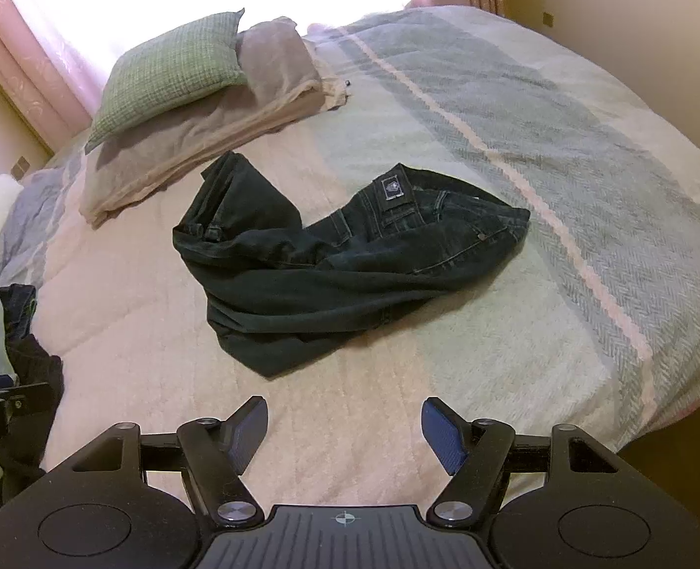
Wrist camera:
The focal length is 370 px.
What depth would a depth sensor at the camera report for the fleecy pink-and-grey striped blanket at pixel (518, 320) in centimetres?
43.0 centimeters
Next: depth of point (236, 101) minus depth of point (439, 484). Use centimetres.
45.6 centimeters
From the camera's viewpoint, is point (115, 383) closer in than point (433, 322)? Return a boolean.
false
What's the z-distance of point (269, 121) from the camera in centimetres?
83.6 centimeters
